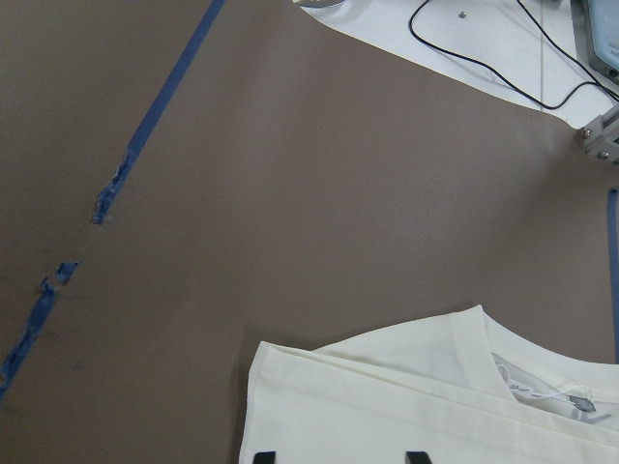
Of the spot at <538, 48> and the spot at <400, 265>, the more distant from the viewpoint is the spot at <538, 48>.
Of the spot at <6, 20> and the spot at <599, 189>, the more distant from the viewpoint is the spot at <599, 189>.
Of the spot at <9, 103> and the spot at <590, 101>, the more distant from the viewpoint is the spot at <590, 101>.
